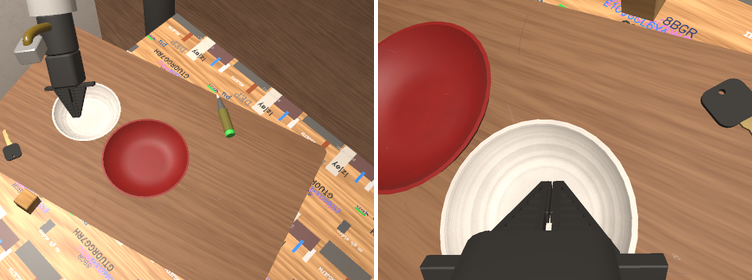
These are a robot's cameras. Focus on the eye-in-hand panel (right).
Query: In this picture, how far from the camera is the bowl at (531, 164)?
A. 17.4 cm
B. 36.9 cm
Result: A
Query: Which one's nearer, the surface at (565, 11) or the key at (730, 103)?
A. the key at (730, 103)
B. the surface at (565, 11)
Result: A
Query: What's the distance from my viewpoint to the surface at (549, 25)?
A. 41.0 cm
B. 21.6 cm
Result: B
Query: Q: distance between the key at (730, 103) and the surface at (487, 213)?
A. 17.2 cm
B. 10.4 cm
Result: A
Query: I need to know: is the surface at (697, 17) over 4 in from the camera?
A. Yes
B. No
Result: A
